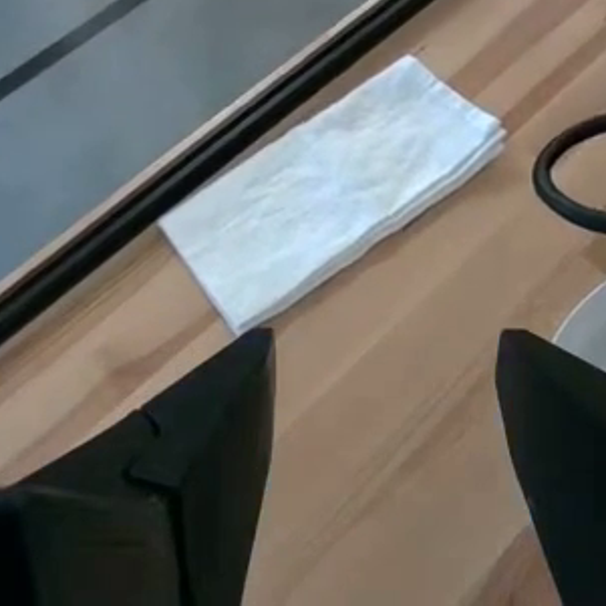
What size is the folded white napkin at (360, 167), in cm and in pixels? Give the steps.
Real size ≈ 23.8 cm
Endpoints: (196, 281), (462, 97)
Size in the image = √((462 − 196)² + (281 − 97)²) = 323 px
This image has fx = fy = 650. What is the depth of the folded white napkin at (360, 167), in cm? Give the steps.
Distance from the camera = focal length × real size / size in the image = 650 × 23.8 / 323 = 47.9 cm
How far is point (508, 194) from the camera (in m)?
0.463
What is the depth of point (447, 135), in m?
0.479
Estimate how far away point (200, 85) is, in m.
1.710
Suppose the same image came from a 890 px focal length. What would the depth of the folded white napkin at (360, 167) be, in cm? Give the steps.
Distance from the camera = focal length × real size / size in the image = 890 × 23.8 / 323 = 65.6 cm
